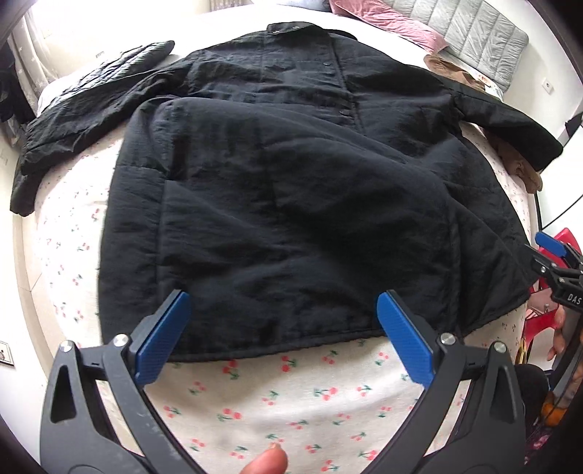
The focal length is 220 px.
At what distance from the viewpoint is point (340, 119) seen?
259 millimetres

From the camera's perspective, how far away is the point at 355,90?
29.0 centimetres

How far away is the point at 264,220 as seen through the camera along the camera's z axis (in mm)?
186

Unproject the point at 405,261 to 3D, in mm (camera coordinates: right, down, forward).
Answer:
(90, 23, 146)

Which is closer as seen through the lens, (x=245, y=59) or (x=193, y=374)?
(x=193, y=374)

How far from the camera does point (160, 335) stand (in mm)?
74

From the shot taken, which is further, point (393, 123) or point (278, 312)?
point (393, 123)

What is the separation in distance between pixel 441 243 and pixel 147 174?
248mm

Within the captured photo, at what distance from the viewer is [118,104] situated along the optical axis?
244 mm

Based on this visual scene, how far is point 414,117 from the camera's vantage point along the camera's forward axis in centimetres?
25.6

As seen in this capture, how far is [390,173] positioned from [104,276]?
223 millimetres

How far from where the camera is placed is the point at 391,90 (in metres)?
0.296

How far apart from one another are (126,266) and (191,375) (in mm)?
94

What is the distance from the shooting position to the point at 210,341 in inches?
5.21

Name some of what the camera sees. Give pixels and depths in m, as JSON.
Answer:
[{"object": "cherry-print bedsheet", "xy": [292, 401], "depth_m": 0.130}, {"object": "black quilted jacket", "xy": [292, 190], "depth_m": 0.173}]

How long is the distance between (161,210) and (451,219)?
0.223 m

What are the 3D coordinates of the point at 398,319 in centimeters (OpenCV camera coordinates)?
(5.1, 3.9, 8.4)

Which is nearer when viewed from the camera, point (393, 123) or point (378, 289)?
point (378, 289)
